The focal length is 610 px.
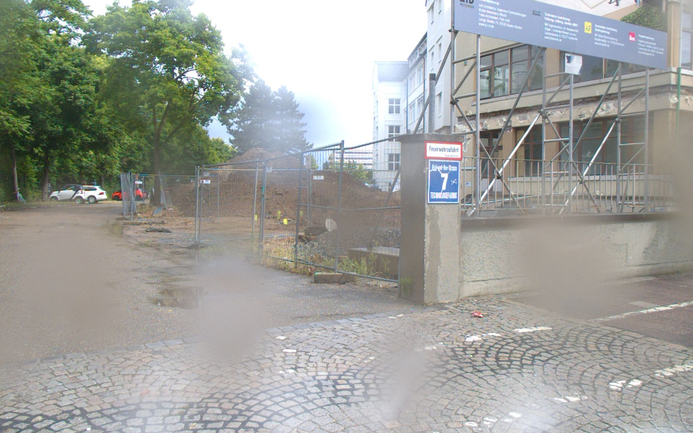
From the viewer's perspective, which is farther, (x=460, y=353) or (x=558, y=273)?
(x=558, y=273)

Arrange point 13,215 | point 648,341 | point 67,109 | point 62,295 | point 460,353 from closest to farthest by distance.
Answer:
point 460,353 → point 648,341 → point 62,295 → point 13,215 → point 67,109

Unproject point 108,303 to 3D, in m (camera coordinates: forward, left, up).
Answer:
(7.26, 2.81, -0.99)

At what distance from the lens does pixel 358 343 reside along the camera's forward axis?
566 cm

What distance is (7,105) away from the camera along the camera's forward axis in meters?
32.6

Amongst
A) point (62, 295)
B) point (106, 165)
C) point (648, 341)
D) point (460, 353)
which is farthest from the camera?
point (106, 165)

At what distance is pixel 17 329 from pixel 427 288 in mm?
4391

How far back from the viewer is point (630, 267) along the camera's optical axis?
9.57m

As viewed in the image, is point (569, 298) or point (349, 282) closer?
point (569, 298)

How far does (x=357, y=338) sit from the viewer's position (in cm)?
576

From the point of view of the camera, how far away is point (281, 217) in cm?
2789

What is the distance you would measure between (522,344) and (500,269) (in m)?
2.40

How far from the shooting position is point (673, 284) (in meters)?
9.02

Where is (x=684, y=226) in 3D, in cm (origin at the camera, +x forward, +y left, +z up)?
(1025, -564, -16)

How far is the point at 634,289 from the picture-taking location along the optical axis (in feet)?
27.8

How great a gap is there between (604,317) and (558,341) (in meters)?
1.40

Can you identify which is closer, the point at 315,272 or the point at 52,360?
the point at 52,360

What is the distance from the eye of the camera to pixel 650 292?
27.3 ft

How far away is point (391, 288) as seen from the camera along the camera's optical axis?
8.13 metres

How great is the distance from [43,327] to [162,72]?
86.9 feet

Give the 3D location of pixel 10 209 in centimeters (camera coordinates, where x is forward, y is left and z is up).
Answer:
(3310, 1813, 35)

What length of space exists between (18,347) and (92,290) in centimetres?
303

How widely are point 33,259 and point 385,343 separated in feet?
29.5
